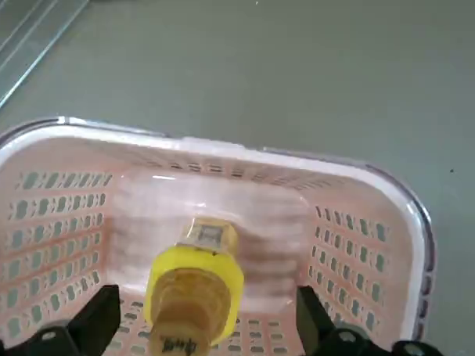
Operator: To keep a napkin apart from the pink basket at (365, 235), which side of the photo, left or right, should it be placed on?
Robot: Left.
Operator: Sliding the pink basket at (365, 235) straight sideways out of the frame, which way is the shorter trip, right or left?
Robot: Right.
